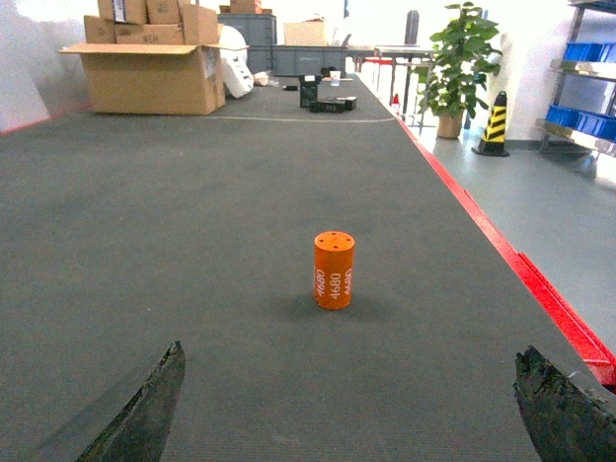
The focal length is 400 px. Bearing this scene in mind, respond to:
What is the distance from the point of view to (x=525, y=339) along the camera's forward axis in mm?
414

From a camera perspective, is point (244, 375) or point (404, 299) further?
point (404, 299)

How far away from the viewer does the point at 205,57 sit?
151.7 cm

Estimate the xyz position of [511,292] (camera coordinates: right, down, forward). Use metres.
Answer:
(0.256, 0.078, 0.492)

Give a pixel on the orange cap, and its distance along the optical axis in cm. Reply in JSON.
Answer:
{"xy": [335, 269], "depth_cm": 43.1}

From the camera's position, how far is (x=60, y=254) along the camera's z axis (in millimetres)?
570

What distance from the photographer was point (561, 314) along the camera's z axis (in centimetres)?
45.2

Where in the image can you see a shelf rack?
[591,90]

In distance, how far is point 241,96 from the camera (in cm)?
198.8

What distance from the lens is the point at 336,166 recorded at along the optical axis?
3.166 feet

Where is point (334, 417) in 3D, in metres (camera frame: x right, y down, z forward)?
(0.022, 0.156, 0.326)

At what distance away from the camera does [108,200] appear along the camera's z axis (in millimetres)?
756

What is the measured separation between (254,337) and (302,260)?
16.8cm

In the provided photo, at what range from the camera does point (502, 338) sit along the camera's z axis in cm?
41.7

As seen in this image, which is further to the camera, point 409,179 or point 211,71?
point 211,71

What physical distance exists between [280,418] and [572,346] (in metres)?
0.309

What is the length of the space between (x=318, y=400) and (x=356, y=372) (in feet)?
0.160

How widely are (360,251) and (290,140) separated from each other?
684 millimetres

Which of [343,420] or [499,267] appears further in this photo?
[499,267]
